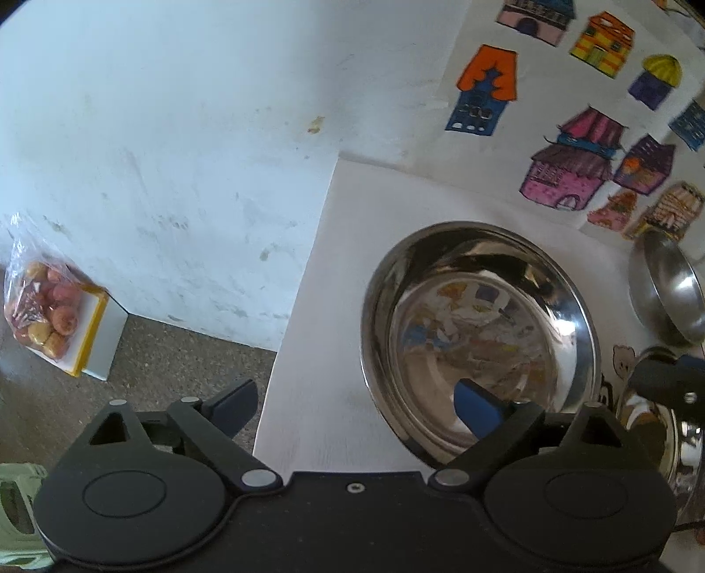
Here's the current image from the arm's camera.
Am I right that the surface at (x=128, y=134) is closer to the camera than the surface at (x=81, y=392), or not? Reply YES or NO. YES.
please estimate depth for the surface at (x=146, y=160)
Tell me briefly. Roughly 28.3 centimetres.
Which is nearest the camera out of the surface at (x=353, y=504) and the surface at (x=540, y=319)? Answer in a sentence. That's the surface at (x=353, y=504).
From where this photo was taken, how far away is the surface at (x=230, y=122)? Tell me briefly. About 24.0 centimetres.
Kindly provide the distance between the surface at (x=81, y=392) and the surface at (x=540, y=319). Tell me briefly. approx 109.5 centimetres
